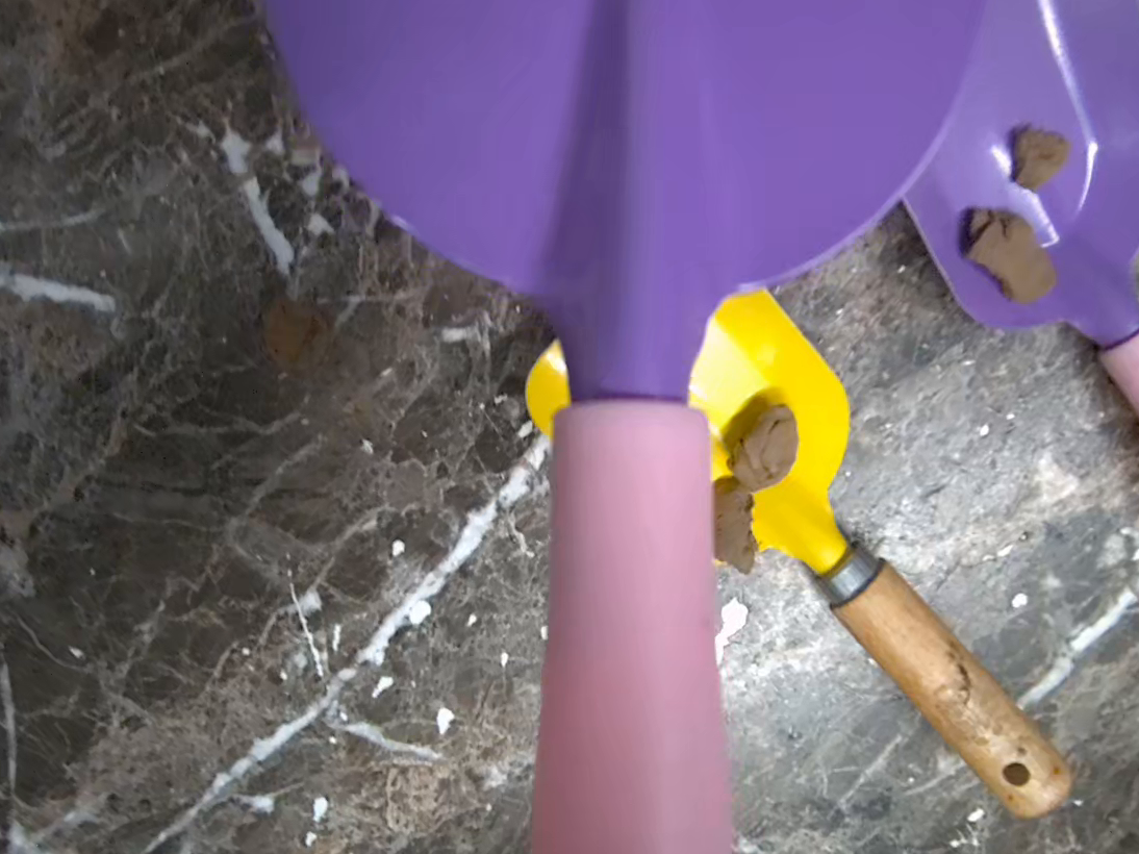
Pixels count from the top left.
To guide a person at the camera from the purple hand trowel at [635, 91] to the wooden handle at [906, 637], do I say go left or right?
Answer: right
If you stuck a marker halfway between the purple hand trowel and the wooden handle, which side of the marker would the wooden handle be on, right or left?
Answer: right
